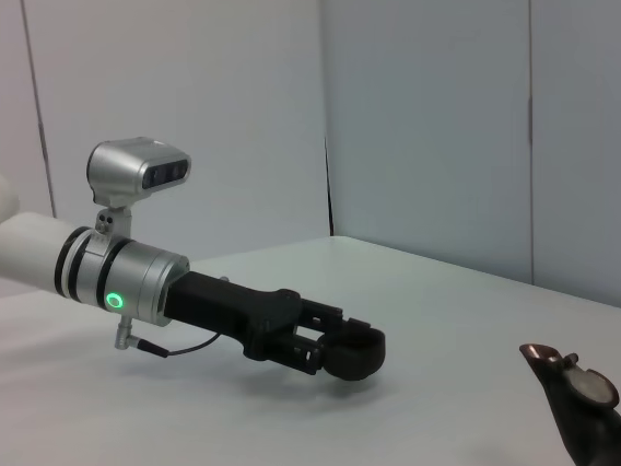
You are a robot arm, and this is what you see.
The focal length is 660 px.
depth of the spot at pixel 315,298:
73.0 centimetres
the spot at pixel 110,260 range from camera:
48.7 centimetres
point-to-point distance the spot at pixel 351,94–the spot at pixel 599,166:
40.6 centimetres
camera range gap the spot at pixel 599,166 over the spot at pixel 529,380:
14.4 centimetres
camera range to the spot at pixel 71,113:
81.9 centimetres
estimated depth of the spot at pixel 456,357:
54.3 centimetres
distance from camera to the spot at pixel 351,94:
95.2 centimetres
